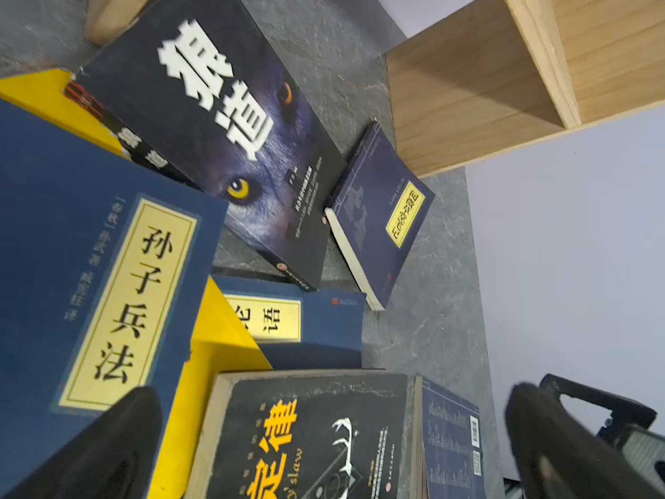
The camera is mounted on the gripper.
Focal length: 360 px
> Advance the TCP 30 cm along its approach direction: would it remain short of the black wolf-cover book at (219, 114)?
No
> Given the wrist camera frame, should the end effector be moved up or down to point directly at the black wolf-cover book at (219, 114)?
Looks like up.
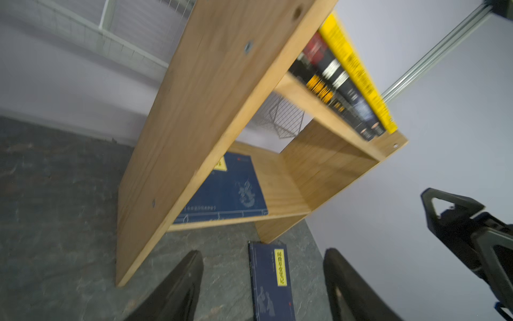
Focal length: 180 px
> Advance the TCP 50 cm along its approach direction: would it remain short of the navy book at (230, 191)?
No
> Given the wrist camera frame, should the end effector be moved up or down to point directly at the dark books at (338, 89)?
Looks like up.
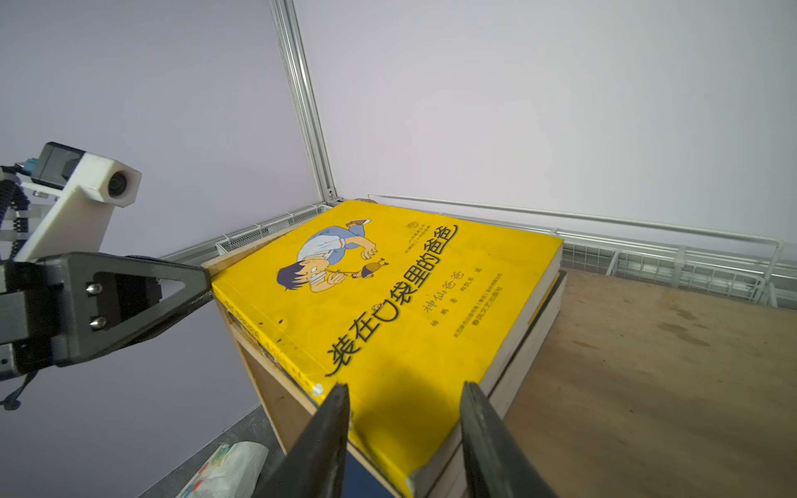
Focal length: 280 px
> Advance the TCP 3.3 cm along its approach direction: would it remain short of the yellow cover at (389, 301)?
Yes
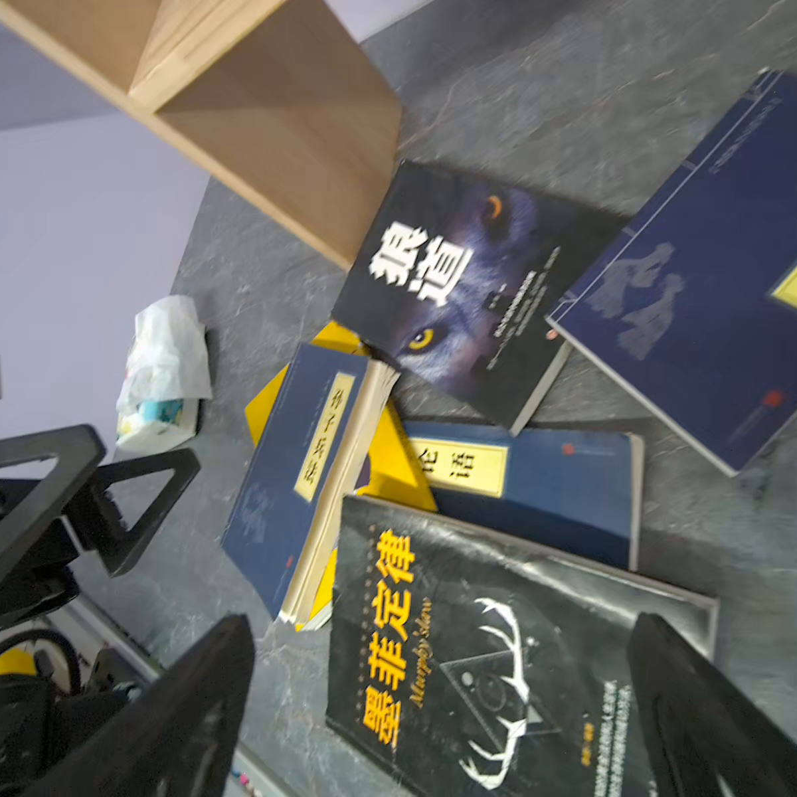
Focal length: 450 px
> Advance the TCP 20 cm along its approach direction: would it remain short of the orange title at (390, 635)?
No
